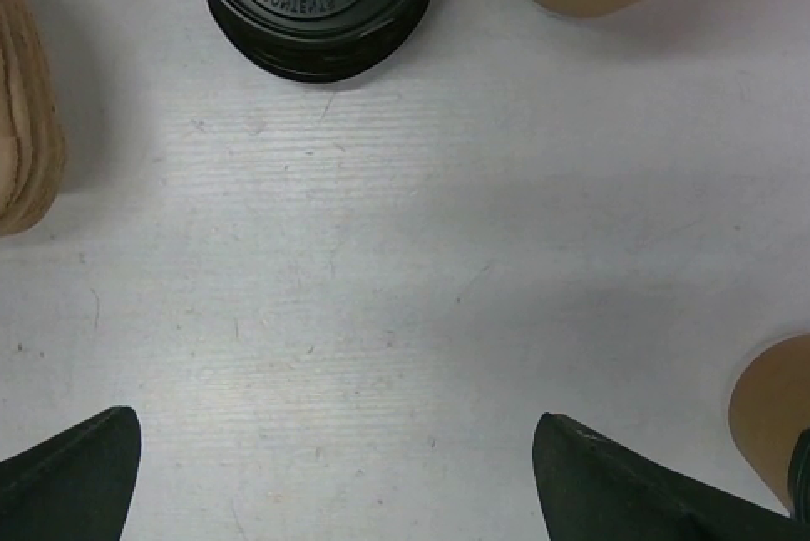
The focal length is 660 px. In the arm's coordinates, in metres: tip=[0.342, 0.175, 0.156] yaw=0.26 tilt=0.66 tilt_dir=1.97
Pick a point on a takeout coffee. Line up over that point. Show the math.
Takeout coffee: at (802, 404)
Spot straight below the gripper: (376, 312)
Error right in the picture ≈ 0.150 m
Error up in the picture ≈ -0.017 m
Picture right, in the arm's axes = (cos(yaw), sin(yaw)) = (cos(0.26), sin(0.26)) = (0.966, 0.257)
Picture up, in the arm's axes = (-sin(yaw), cos(yaw)) = (-0.257, 0.966)
Move = error right × picture right + error up × picture up = 0.150 × (0.966, 0.257) + (-0.017) × (-0.257, 0.966) = (0.149, 0.022) m
Target = tip + move = (0.342, 0.175) + (0.149, 0.022) = (0.491, 0.197) m
Length of the move = √(0.149² + 0.022²) = 0.151 m
Lined up already (within 0.02 m)? 0.151 ≥ 0.02, so no
